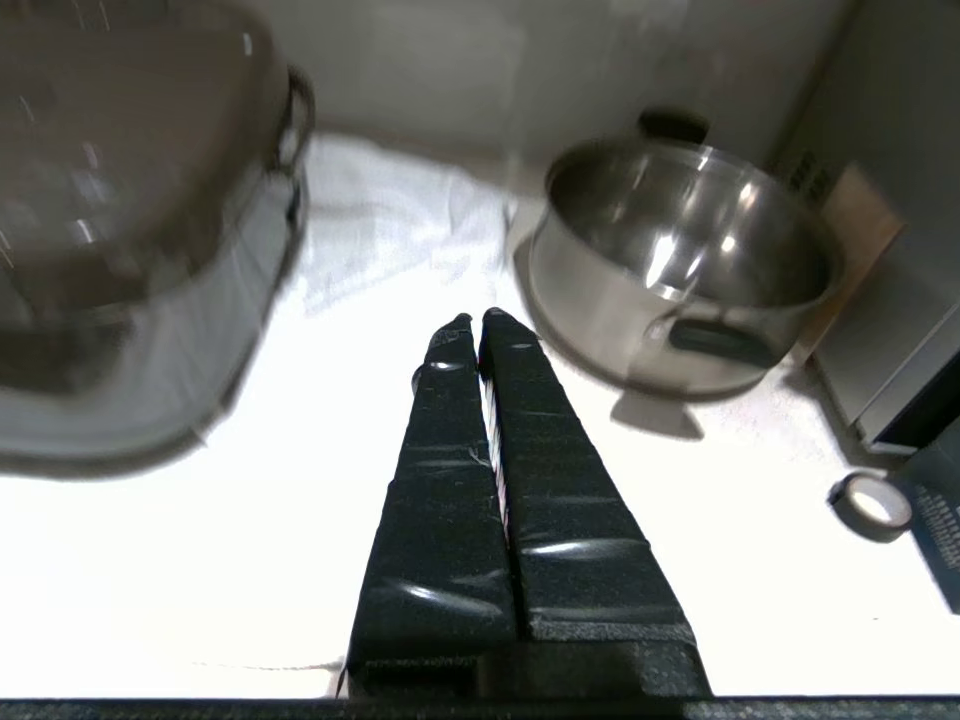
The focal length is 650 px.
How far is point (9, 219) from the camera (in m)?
0.28
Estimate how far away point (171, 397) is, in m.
0.37
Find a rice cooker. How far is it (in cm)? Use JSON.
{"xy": [40, 250], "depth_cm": 28.0}
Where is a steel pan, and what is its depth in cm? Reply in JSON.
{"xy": [682, 250], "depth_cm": 60.8}
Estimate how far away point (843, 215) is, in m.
0.53
